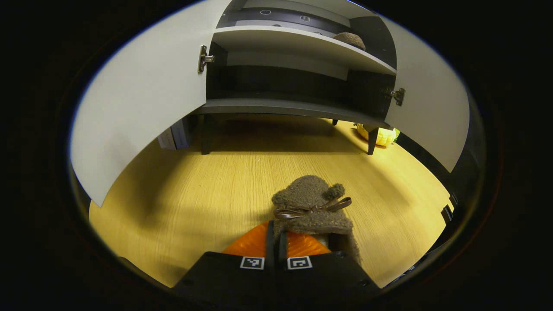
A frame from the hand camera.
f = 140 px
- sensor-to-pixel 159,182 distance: 190mm
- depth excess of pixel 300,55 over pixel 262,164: 81mm
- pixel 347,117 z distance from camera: 254mm
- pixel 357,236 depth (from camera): 146mm
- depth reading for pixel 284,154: 313mm
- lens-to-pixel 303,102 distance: 302mm
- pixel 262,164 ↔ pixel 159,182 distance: 217mm
